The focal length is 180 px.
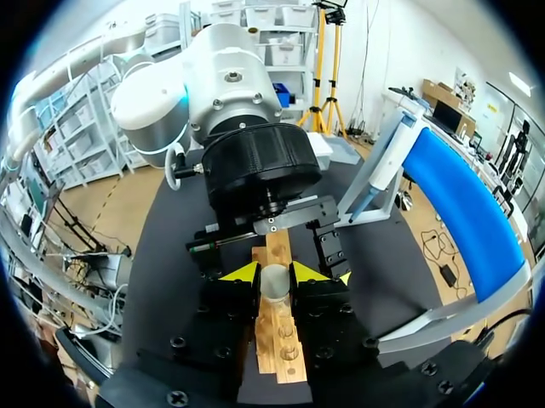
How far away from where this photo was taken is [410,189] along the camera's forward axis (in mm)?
1251

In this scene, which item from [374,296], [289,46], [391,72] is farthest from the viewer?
[391,72]

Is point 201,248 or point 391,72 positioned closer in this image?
point 201,248

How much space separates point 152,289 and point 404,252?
0.557 metres

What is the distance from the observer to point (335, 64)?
1.377 m

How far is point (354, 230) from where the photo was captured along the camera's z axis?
0.373 m

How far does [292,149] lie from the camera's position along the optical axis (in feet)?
0.276

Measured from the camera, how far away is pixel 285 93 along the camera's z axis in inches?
57.93

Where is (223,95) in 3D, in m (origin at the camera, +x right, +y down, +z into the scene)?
(-0.044, -0.086, 0.128)

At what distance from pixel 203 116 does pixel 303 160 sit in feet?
0.357

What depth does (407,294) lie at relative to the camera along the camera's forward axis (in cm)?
25.2

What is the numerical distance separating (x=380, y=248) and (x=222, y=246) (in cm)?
34.0

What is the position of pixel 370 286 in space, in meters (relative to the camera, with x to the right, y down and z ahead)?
(0.180, 0.170, 0.280)

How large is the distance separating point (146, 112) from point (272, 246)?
0.819ft

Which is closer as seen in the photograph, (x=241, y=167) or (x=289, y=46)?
(x=241, y=167)

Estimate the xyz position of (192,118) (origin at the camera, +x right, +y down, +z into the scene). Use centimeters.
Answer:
(-7.6, -7.3, 14.1)

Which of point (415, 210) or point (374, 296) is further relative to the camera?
point (415, 210)

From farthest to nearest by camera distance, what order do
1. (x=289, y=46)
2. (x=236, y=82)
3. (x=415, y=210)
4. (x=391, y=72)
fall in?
(x=391, y=72)
(x=415, y=210)
(x=289, y=46)
(x=236, y=82)

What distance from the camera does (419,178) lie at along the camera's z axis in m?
0.176

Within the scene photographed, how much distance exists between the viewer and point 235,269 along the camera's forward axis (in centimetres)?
32.1

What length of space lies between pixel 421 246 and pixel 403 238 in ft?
4.008

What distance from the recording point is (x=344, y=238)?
361 mm

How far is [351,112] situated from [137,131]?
2.669 meters
